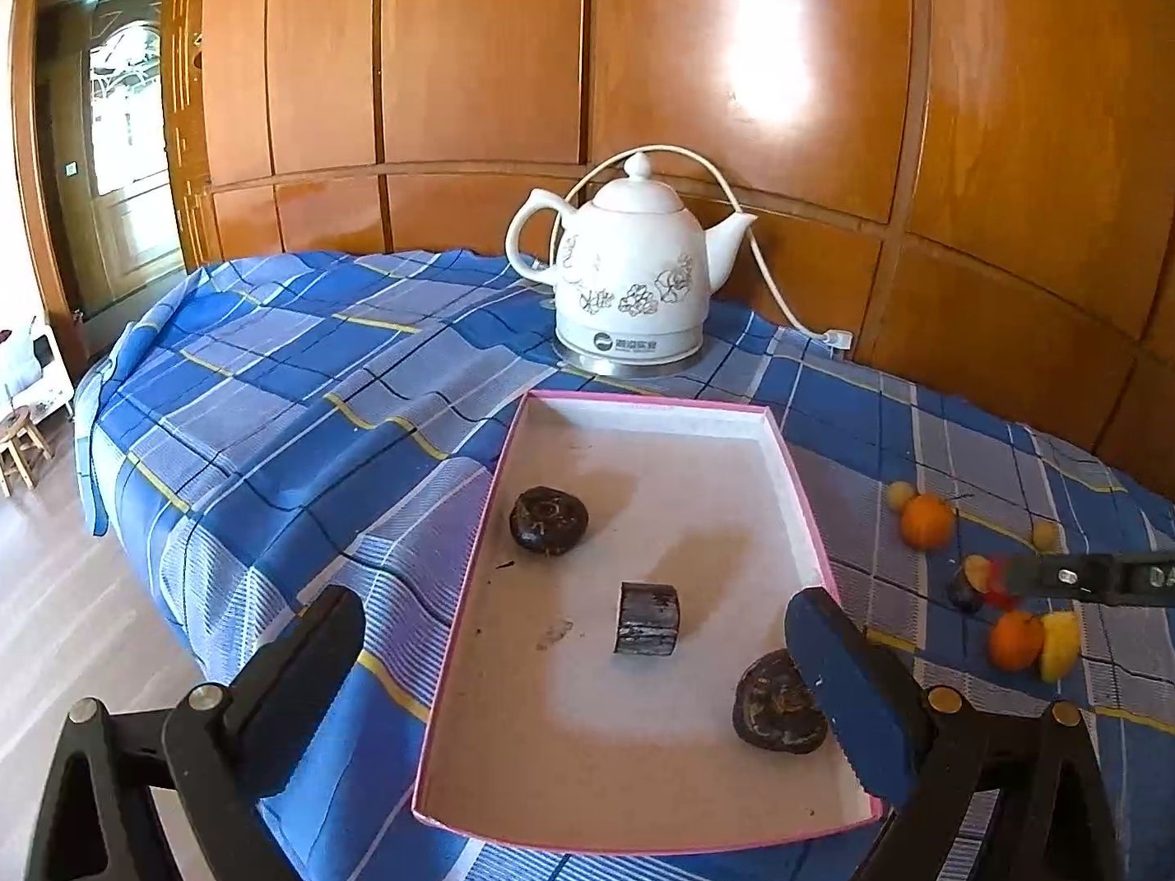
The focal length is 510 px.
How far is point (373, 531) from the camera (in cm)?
29.5
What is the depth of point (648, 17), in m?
0.431
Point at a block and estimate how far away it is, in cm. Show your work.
Pixel: (647, 617)
Edge pixels: (617, 617), (680, 622)
Size in pixels = √((680 − 617)² + (622 − 617)²) = 63 px
Real size ≈ 2.8 cm
Distance from the camera = focal length × real size / size in pixels = 510 × 2.8 / 63 = 22.7 cm
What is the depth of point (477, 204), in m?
0.689
